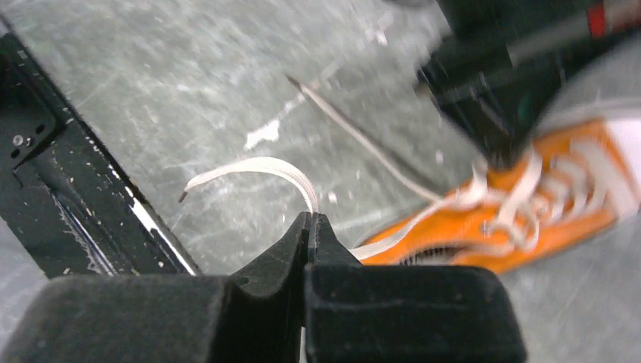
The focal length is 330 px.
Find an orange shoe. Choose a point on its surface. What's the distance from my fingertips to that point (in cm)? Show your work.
Where the fingertips would meet: at (313, 221), depth ≈ 14.9 cm
Orange shoe: at (524, 211), depth ≈ 20.5 cm
Ahead = object depth - fingertip depth = 20.5 - 14.9 = 5.6 cm
Right of the fingertips ≈ 13.0 cm
Down from the fingertips ≈ 0.1 cm
Total distance = sqrt(ahead^2 + right^2 + down^2) = sqrt(5.6^2 + 13.0^2 + 0.1^2) = 14.2 cm
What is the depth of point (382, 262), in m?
0.220
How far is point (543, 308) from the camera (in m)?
0.260
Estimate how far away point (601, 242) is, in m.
0.255
